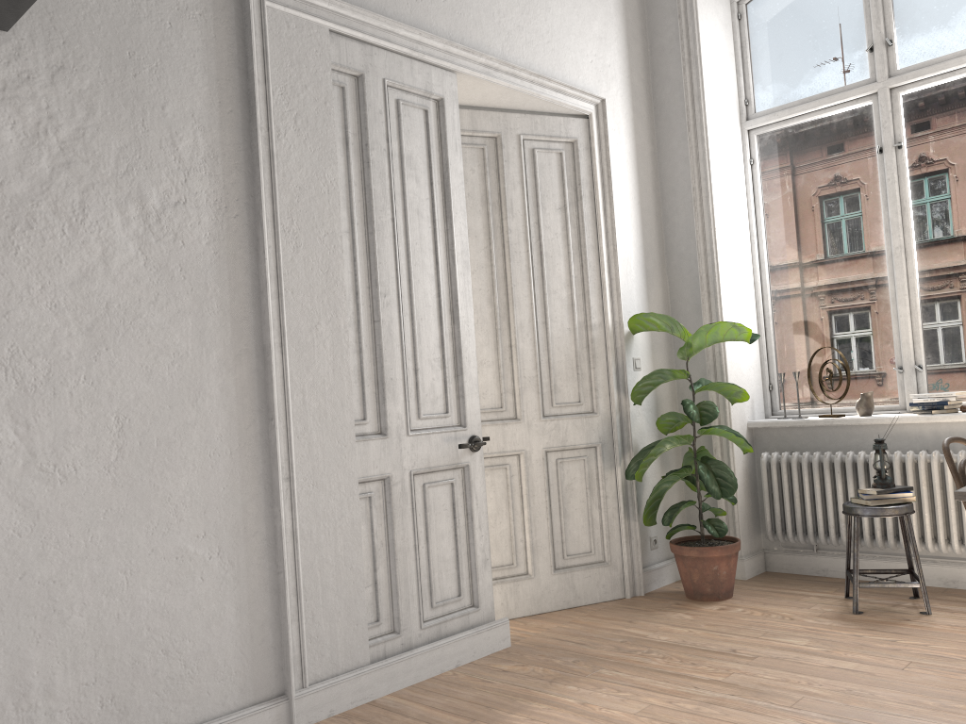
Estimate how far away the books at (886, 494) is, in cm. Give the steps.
Edge pixels: (857, 493), (915, 493)
Real span ≈ 29.7 cm
Span in pixels = 915 - 857 = 58 px
Focal length ≈ 840 px
Distance from the camera = focal length · real span / span in pixels = 840 · 29.7 / 58 = 430.1 cm
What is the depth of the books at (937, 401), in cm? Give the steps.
Edge pixels: (909, 402), (958, 400)
Real span ≈ 27.0 cm
Span in pixels = √((958 - 909)² + (402 - 400)²) = 49 px
Distance from the camera = focal length · real span / span in pixels = 840 · 27.0 / 49 = 462.9 cm
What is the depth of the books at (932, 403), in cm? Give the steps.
Edge pixels: (909, 404), (960, 404)
Real span ≈ 28.5 cm
Span in pixels = 960 - 909 = 51 px
Distance from the camera = focal length · real span / span in pixels = 840 · 28.5 / 51 = 469.4 cm
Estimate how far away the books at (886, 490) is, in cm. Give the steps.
Edge pixels: (858, 492), (913, 488)
Real span ≈ 28.7 cm
Span in pixels = √((913 - 858)² + (492 - 488)²) = 55 px
Distance from the camera = focal length · real span / span in pixels = 840 · 28.7 / 55 = 438.3 cm
